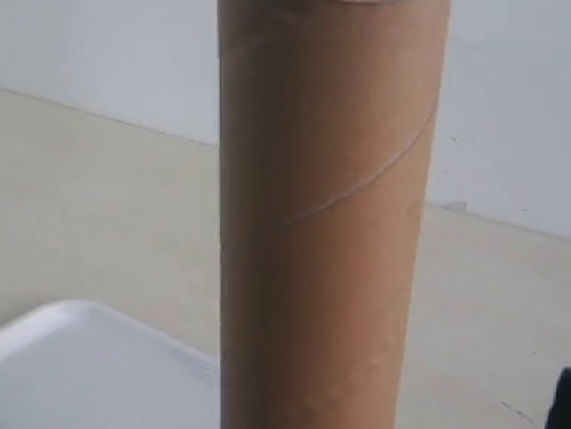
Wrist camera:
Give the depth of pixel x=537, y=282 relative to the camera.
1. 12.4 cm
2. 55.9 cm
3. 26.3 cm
2
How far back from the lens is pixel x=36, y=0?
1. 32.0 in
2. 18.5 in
1
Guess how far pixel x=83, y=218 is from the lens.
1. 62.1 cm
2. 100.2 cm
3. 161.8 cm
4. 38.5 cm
1
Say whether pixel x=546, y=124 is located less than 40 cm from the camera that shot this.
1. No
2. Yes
1
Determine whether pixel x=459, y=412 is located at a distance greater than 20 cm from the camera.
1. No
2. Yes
2
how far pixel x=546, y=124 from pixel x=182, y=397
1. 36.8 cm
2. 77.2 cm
1
